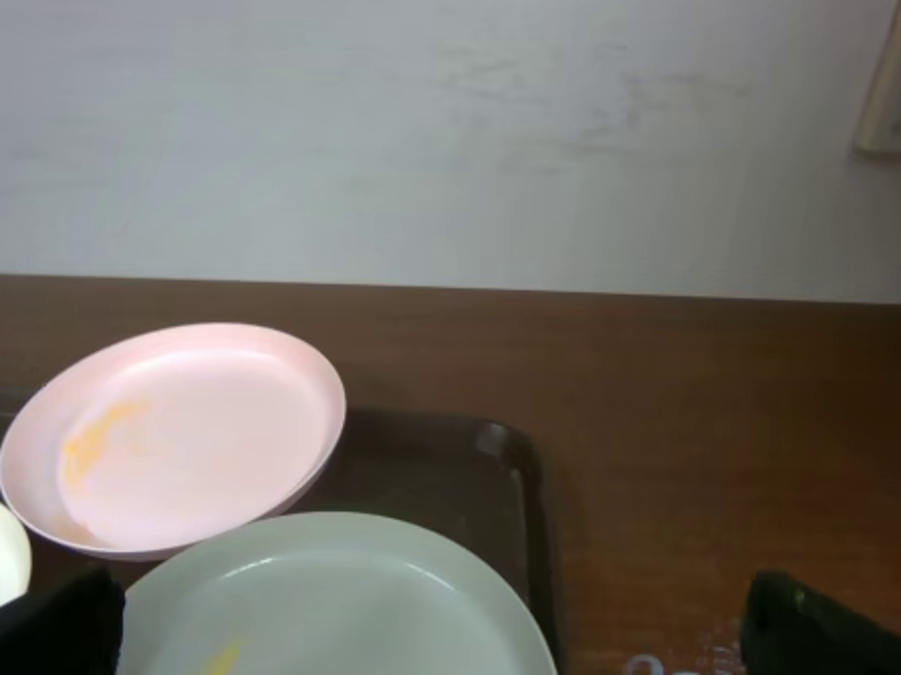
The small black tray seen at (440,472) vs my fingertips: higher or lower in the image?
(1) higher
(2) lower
1
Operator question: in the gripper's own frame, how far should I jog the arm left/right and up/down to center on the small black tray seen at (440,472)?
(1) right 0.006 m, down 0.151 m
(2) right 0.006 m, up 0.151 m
1
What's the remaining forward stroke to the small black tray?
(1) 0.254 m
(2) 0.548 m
1
